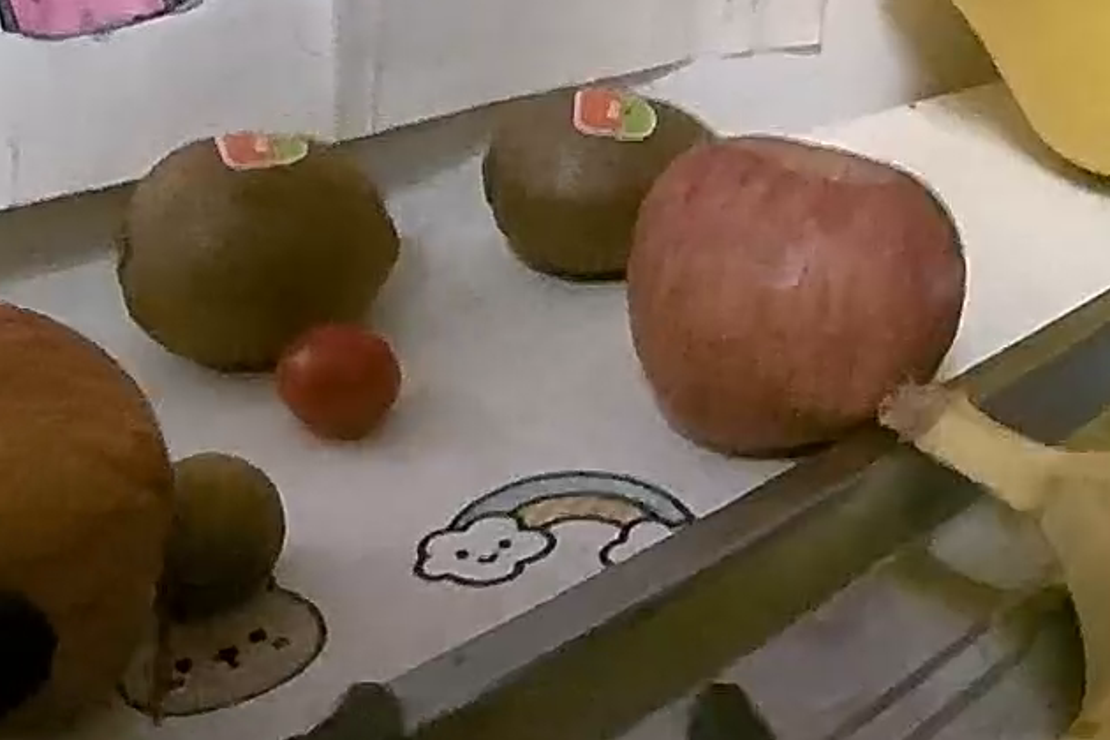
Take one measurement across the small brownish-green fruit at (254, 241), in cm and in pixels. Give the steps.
Real span ~ 6.3 cm
Endpoints: (131, 312), (368, 177)
Apparent span = sqrt((368 - 131)**2 + (312 - 177)**2) = 273 px
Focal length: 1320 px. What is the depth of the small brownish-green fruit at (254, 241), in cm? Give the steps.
Distance from the camera = focal length * real span / apparent span = 1320 * 6.3 / 273 = 30.5 cm
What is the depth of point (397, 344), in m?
0.314
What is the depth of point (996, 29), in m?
0.375
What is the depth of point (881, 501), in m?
0.238
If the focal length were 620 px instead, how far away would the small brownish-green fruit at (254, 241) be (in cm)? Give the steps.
Distance from the camera = focal length * real span / apparent span = 620 * 6.3 / 273 = 14.3 cm
